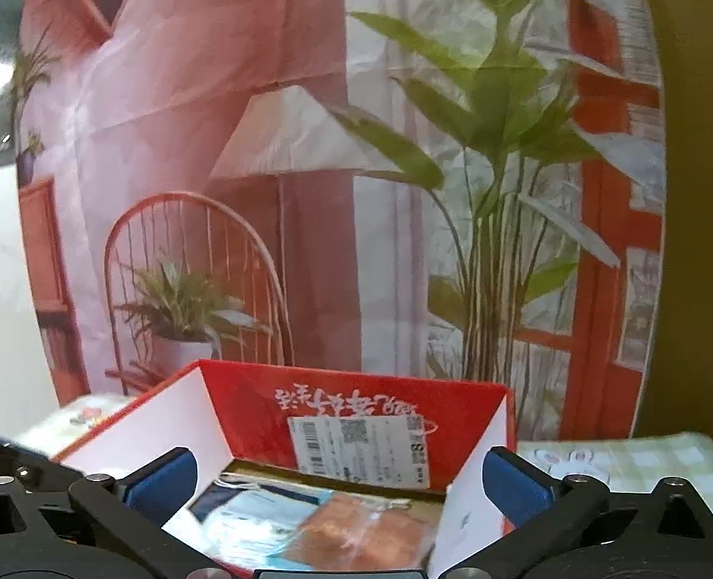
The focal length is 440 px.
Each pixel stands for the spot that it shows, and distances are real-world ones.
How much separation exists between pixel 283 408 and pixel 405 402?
0.12 m

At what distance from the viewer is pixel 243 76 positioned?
57.5 cm

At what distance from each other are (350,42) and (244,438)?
498mm

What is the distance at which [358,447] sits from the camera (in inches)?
15.26

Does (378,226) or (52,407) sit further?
(52,407)

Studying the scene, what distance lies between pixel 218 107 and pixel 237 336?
36.1 cm

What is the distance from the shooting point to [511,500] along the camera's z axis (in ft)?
0.34

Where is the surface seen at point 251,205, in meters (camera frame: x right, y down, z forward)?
(-0.149, -0.124, 0.620)

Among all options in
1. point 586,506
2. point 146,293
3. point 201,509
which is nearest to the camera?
point 586,506

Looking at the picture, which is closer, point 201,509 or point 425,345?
point 201,509

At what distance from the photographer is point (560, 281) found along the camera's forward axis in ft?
1.62

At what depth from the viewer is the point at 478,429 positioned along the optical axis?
351 millimetres

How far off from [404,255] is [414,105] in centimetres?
19.1

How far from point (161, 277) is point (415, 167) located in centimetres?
46.6

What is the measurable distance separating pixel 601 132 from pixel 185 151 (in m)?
0.59

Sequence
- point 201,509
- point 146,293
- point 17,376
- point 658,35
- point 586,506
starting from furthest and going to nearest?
1. point 17,376
2. point 146,293
3. point 658,35
4. point 201,509
5. point 586,506

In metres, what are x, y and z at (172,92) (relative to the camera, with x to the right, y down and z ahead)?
(-0.291, -0.329, 0.625)

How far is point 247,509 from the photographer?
33.9 centimetres

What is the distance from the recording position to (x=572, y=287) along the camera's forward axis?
1.606ft

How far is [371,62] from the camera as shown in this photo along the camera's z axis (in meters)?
0.51

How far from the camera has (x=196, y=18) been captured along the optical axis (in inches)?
22.71

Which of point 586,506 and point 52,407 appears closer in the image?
point 586,506

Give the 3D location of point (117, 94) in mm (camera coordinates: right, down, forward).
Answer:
(-426, -371, 665)
